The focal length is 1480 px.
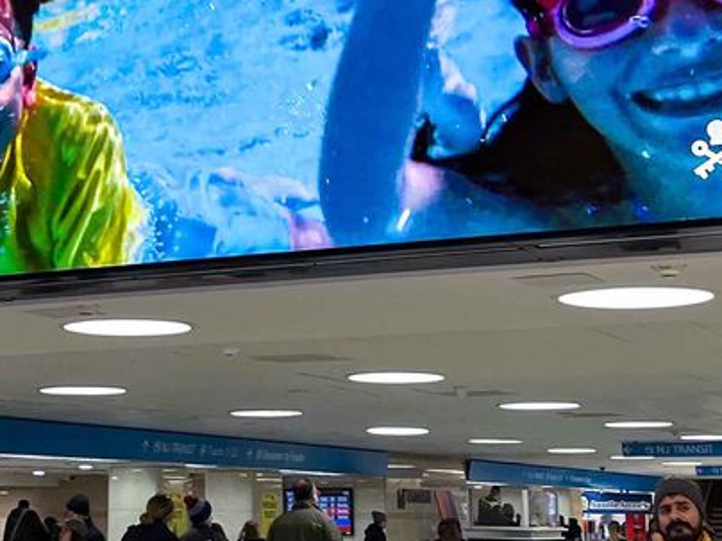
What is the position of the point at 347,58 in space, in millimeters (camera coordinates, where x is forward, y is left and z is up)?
(5556, 52, 800)

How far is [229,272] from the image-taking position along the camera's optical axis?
225 inches

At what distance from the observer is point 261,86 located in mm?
5695

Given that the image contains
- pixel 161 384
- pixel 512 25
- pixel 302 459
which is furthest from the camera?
pixel 302 459

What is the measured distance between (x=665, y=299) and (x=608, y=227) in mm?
1652

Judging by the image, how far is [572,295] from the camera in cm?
638

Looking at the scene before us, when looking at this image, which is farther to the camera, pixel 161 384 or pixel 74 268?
pixel 161 384

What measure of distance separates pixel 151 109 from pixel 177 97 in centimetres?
13

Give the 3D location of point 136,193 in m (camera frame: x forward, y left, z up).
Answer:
(5.83, 0.89, 0.30)

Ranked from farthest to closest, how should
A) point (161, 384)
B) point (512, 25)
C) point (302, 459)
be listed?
point (302, 459) → point (161, 384) → point (512, 25)

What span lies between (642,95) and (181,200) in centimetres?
180

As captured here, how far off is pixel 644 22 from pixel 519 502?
33211 millimetres

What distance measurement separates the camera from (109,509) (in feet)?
83.8

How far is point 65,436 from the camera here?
694 inches

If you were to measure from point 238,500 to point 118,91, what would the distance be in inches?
884

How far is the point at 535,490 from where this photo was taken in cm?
3846

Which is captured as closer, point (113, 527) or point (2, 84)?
point (2, 84)

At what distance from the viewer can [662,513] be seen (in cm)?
506

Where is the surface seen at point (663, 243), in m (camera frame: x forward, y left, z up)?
(5.07, -0.99, 0.10)

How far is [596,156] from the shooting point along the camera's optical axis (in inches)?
199

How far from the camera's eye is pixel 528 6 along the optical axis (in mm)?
5290

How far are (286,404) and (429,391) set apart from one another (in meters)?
1.96

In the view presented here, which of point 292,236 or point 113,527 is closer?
point 292,236
